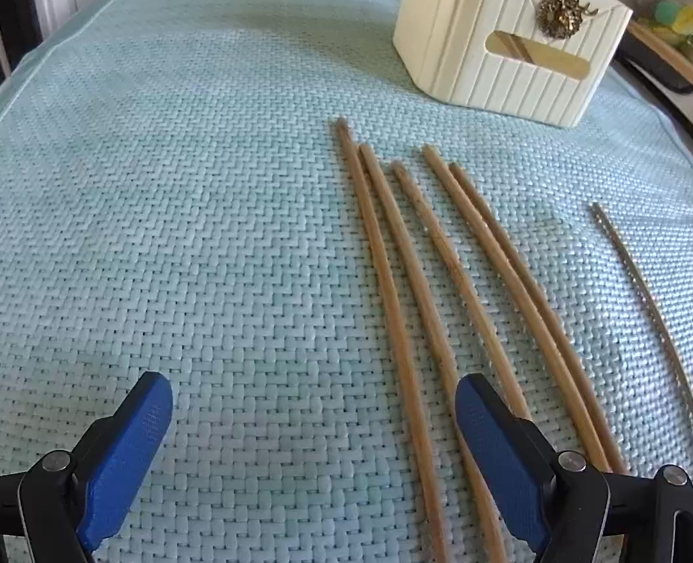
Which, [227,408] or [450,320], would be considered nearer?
[227,408]

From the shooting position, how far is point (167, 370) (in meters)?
0.134

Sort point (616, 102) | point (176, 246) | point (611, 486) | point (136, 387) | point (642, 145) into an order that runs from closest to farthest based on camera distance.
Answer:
1. point (611, 486)
2. point (136, 387)
3. point (176, 246)
4. point (642, 145)
5. point (616, 102)

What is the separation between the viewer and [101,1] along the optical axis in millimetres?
348

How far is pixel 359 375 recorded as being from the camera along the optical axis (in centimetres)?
14.7

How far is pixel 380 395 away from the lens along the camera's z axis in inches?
5.62

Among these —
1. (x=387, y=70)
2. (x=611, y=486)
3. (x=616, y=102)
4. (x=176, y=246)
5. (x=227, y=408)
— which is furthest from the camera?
(x=616, y=102)

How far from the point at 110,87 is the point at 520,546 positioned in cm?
35.3

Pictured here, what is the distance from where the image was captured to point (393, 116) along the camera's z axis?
250mm

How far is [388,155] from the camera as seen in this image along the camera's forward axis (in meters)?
0.224

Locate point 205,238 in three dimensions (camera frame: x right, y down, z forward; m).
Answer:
(-0.062, -0.019, 0.171)

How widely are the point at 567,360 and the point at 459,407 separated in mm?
80

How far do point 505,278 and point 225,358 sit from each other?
0.128m

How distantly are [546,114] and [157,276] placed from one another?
305 mm

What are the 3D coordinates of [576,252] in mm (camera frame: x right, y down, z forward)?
(129, -15, 199)

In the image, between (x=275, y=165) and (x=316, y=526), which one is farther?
(x=275, y=165)

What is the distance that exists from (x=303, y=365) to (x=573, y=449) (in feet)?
0.384

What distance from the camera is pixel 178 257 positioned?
162 millimetres

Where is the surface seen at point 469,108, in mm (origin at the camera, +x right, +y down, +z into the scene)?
(96, -130, 279)

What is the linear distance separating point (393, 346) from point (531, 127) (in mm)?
228

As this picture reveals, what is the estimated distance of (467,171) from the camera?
22.8 cm

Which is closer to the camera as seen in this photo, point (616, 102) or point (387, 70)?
point (387, 70)

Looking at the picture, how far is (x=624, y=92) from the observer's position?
417mm
